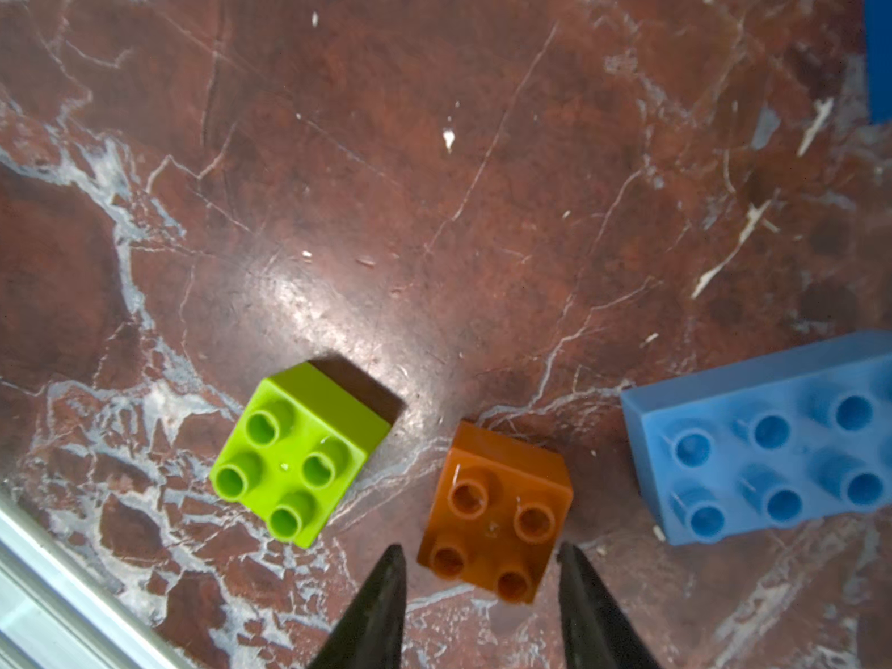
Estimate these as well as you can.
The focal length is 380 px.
I want to know the distance between the gripper fingertips and the small orange brick at (496,510).
14 millimetres
I want to know the distance between the gripper fingertips and the long blue brick at (796,436).
77 millimetres
I want to know the distance between the gripper fingertips and the small lime green brick at (295,450).
53 millimetres
